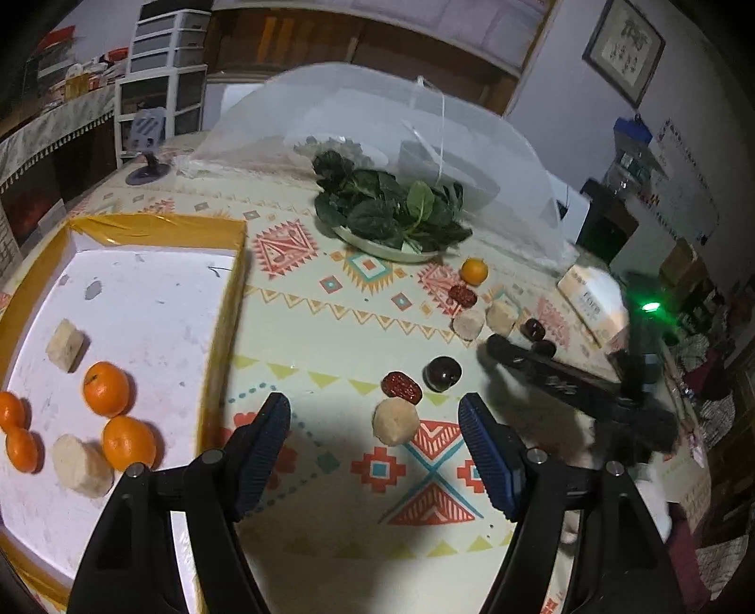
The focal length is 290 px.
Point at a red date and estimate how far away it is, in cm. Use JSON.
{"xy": [397, 384], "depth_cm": 20.6}
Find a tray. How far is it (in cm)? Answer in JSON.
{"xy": [153, 288], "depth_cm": 20.0}
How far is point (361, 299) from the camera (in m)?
0.27
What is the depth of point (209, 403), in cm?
13.9
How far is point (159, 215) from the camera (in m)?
0.20
